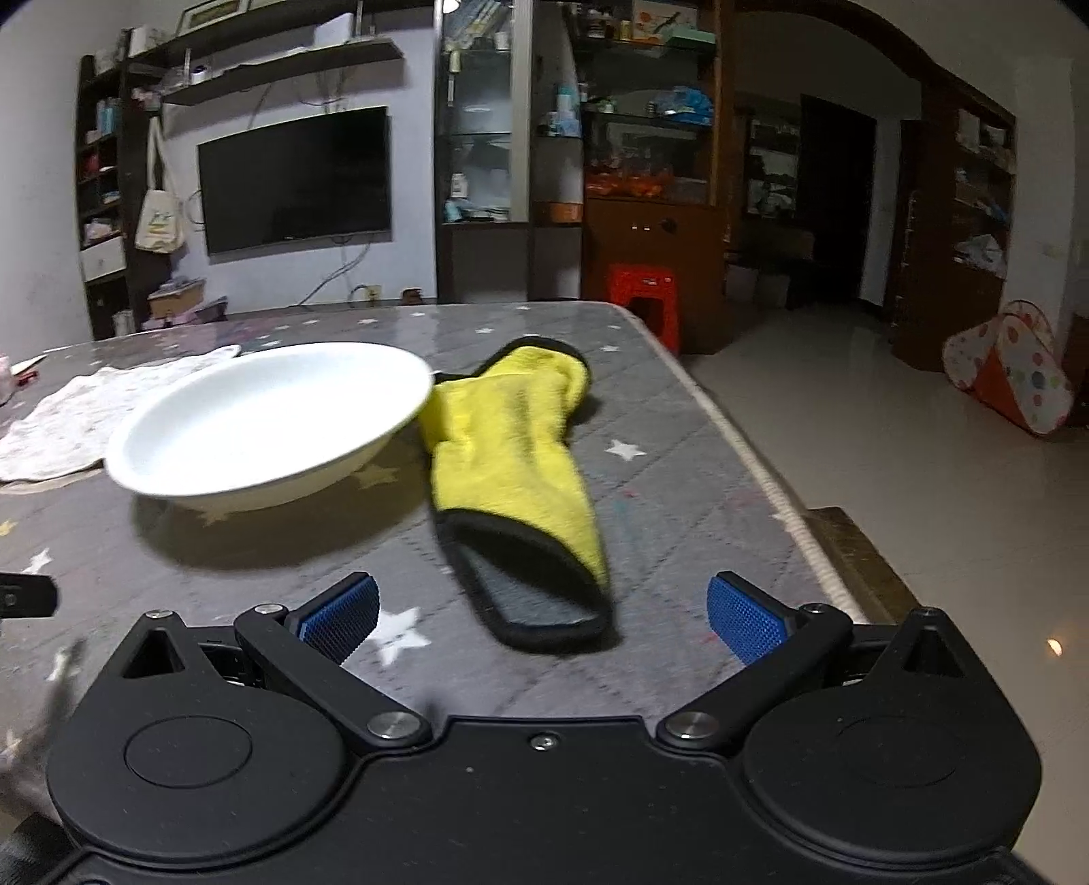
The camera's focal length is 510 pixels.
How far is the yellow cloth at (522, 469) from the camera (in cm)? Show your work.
True span ≈ 7.2 cm
Edge pixels: (432, 478), (574, 465)
Apparent span = √((574 - 432)² + (478 - 465)²) = 143 px
Distance = focal length × true span / apparent span = 510 × 7.2 / 143 = 25.7 cm
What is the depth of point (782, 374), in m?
2.49
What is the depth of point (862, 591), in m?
0.21
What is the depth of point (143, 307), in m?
1.95
